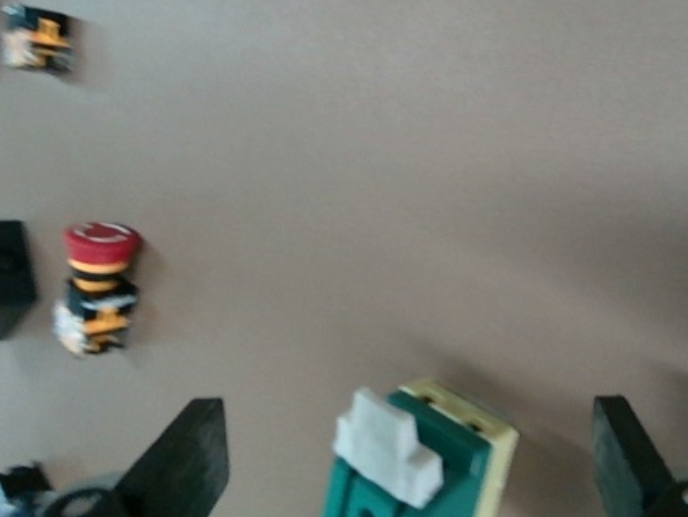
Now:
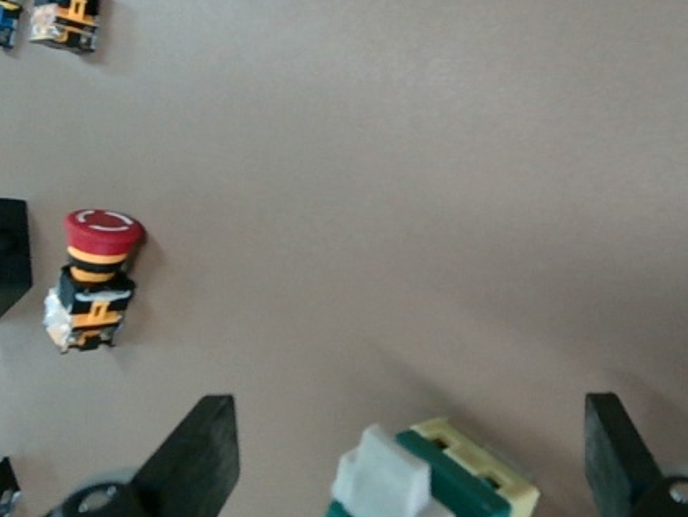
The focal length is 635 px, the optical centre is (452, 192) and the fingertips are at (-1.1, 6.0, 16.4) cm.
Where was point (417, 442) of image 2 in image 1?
[407, 401]
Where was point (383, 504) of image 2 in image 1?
[378, 453]
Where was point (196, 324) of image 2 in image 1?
[201, 320]
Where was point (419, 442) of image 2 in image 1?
[408, 400]
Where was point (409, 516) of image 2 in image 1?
[401, 460]
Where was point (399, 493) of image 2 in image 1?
[391, 442]
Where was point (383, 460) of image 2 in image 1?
[374, 417]
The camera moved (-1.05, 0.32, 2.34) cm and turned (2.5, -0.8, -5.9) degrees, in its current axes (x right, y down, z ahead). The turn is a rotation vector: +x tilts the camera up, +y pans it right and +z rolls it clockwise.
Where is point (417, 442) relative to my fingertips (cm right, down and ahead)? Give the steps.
Match in image 1: (407, 401)
Lens distortion: small
Corrected for the turn = (407, 401) rotated by (-2.5, 0.8, 5.9) degrees = (392, 426)
Disparity in x = 392 - 417 = -25 px
Pixels from centre = 392 - 452 = -60 px
Depth = (focal length * move right - pixels from centre * move ahead) / disparity = (635 * (-1.05) - (-60) * 2.34) / (-25) = (-666.75 - (-140.4)) / (-25) = -526.35 / (-25) = 21.1 cm
Right of the camera = (x - centre x) * depth / focal length = (417 - 452) * 21.1 / 635 = -1.2 cm
Down from the camera = (y - centre y) * depth / focal length = (442 - 192) * 21.1 / 635 = 8.3 cm
Offset = (right, down, depth) - fingertips = (-1.2, 8.3, 21.1) - (-1.1, 6.0, 16.4) = (-0.1, 2.3, 4.7) cm
Between the fingers? no
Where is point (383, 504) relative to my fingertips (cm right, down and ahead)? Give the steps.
Match in image 1: (378, 453)
Lens distortion: small
Corrected for the turn = (378, 453) rotated by (-2.5, 0.8, 5.9) degrees = (357, 477)
Disparity in y = 477 - 504 = -27 px
Pixels from centre = 477 - 192 = 285 px
Depth = (focal length * move down - pixels from centre * move ahead) / disparity = (635 * 0.32 - 285 * 2.34) / (-27) = (203.2 - 666.9) / (-27) = -463.7 / (-27) = 17.2 cm
Right of the camera = (x - centre x) * depth / focal length = (383 - 452) * 17.2 / 635 = -1.9 cm
Down from the camera = (y - centre y) * depth / focal length = (504 - 192) * 17.2 / 635 = 8.5 cm
Offset = (right, down, depth) - fingertips = (-1.9, 8.5, 17.2) - (-1.1, 6.0, 16.4) = (-0.8, 2.5, 0.8) cm
Between the fingers? no
